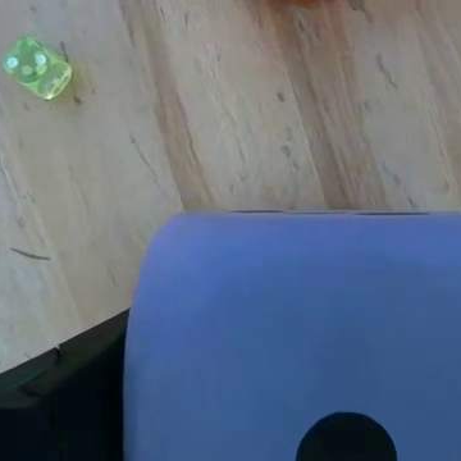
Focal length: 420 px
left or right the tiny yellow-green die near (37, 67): left
